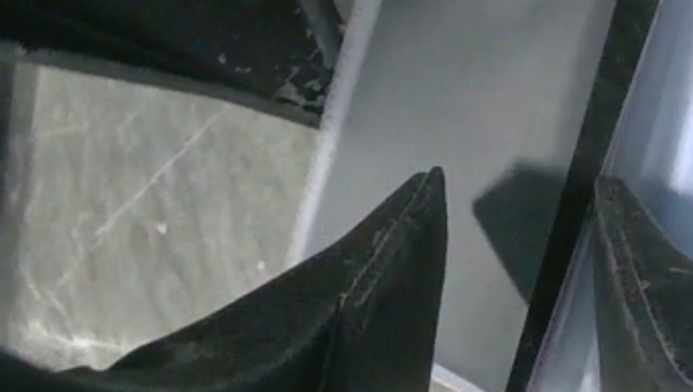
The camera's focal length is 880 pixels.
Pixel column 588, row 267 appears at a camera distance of 14 cm.
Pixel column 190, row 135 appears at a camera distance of 26 cm.
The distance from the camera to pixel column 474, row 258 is 16 cm.
